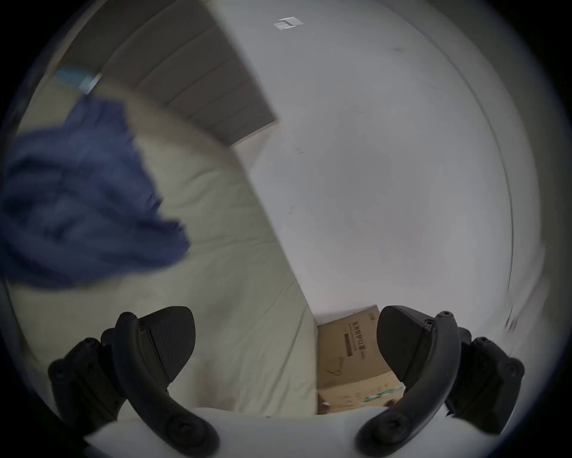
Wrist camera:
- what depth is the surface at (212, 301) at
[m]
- The camera is 0.327 m from the surface at (212, 301).
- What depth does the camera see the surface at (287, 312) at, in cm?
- It's roughly 70.4 cm from the lens.
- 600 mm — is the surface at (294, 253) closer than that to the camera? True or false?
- false
